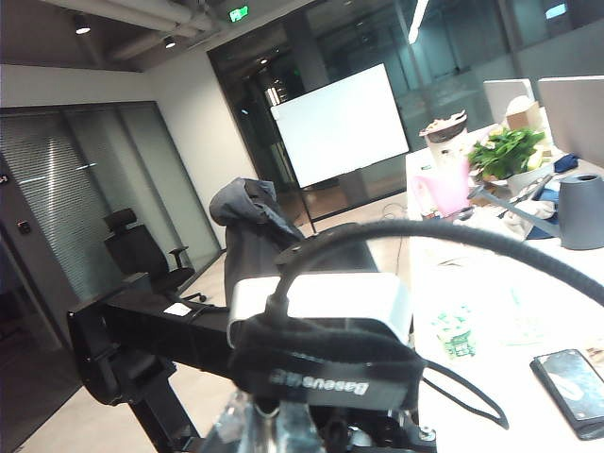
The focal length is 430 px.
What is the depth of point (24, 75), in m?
3.906
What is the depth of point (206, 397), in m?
2.677
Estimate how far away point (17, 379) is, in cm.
314.0
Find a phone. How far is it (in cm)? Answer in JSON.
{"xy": [573, 382], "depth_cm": 66.9}
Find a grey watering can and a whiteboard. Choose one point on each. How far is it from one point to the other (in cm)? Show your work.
Grey watering can: at (579, 231), depth ≈ 109.2 cm
Whiteboard: at (341, 127), depth ≈ 439.1 cm
Gap in the image plane ≈ 106.9 cm
Depth gap = 439.1 − 109.2 = 329.9 cm
Total distance = √(gap in the image plane² + depth gap²) = √(106.9² + 329.9²) = 346.8 cm
